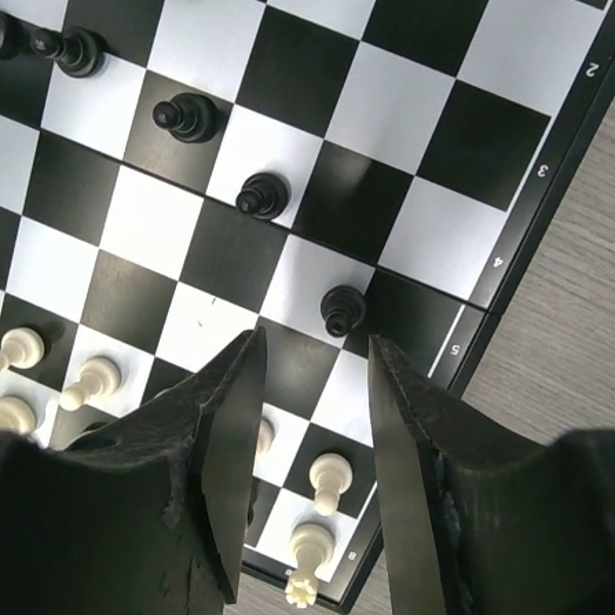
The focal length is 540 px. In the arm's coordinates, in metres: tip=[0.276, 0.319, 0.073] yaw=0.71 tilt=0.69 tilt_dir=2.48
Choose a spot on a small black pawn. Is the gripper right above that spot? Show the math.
Small black pawn: at (76, 50)
Going straight down, the gripper lands at: (323, 332)
Gap right in the picture ≈ -0.079 m
Gap up in the picture ≈ 0.085 m
Picture right, in the arm's axes = (cos(yaw), sin(yaw)) = (cos(0.71), sin(0.71)) = (0.758, 0.652)
Picture up, in the arm's axes = (-sin(yaw), cos(yaw)) = (-0.652, 0.758)
Move = gap right × picture right + gap up × picture up = -0.079 × (0.758, 0.652) + 0.085 × (-0.652, 0.758) = (-0.115, 0.013) m
New position = tip + move = (0.276, 0.319) + (-0.115, 0.013) = (0.161, 0.332) m
Length of the move = √((-0.115)² + 0.013²) = 0.116 m
Lined up (within 0.02 m)? 0.116 ≥ 0.02, so no
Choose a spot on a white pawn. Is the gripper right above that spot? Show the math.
White pawn: at (24, 350)
Going straight down, the gripper lands at: (323, 332)
Gap right in the picture ≈ -0.114 m
Gap up in the picture ≈ -0.016 m
Picture right, in the arm's axes = (cos(yaw), sin(yaw)) = (cos(0.71), sin(0.71)) = (0.758, 0.652)
Picture up, in the arm's axes = (-sin(yaw), cos(yaw)) = (-0.652, 0.758)
Move = gap right × picture right + gap up × picture up = -0.114 × (0.758, 0.652) + (-0.016) × (-0.652, 0.758) = (-0.076, -0.086) m
New position = tip + move = (0.276, 0.319) + (-0.076, -0.086) = (0.200, 0.233) m
Length of the move = √((-0.076)² + (-0.086)²) = 0.115 m
Lined up (within 0.02 m)? 0.115 ≥ 0.02, so no
